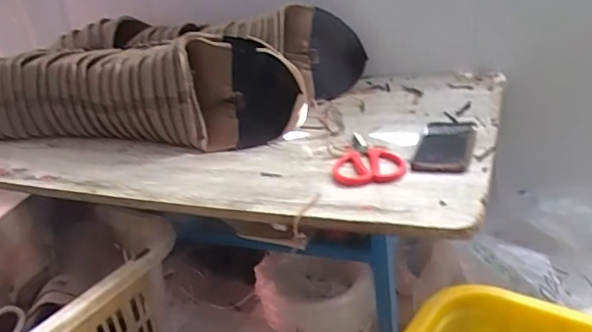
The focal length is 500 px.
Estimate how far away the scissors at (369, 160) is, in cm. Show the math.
Edges: (344, 152), (397, 180)
Physical span across the line of sight ≈ 8.7 cm
Apparent span = √((397 - 344)² + (180 - 152)²) = 60 px
Distance = focal length × physical span / apparent span = 500 × 8.7 / 60 = 72.5 cm
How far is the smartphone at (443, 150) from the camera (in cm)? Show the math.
Edges: (416, 148), (474, 148)
Physical span across the line of sight ≈ 8.3 cm
Apparent span = 474 - 416 = 58 px
Distance = focal length × physical span / apparent span = 500 × 8.3 / 58 = 71.6 cm
